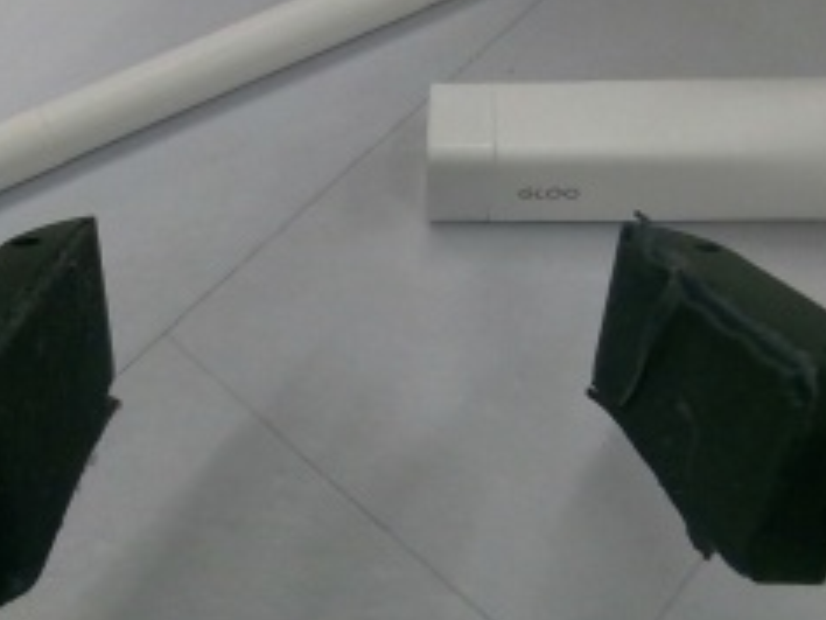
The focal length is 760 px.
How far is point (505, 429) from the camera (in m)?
0.13
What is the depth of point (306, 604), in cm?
11.7
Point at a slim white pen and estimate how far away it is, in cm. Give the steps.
Position in the image: (40, 141)
Edges: (215, 33), (237, 85)
Span in the image = √((237 − 215)² + (85 − 33)²) = 56 px
Physical span ≈ 1.2 cm
Depth = focal length × physical span / span in the image = 760 × 1.2 / 56 = 16.3 cm
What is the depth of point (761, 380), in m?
0.07
